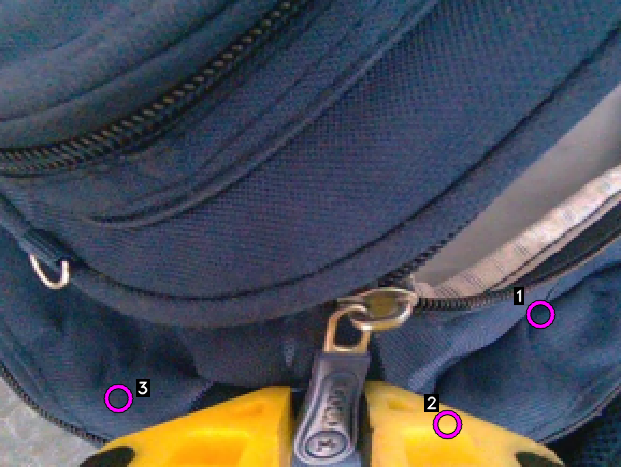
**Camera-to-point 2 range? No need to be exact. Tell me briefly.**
The distance between the lens and point 2 is 7 centimeters.

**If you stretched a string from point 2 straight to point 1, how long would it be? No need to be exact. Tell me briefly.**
The distance of point 2 from point 1 is about 7 centimeters.

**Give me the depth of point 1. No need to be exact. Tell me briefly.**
The range from the camera to point 1 is 13 centimeters.

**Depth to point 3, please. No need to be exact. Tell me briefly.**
The camera is separated from point 3 by 11 centimeters.

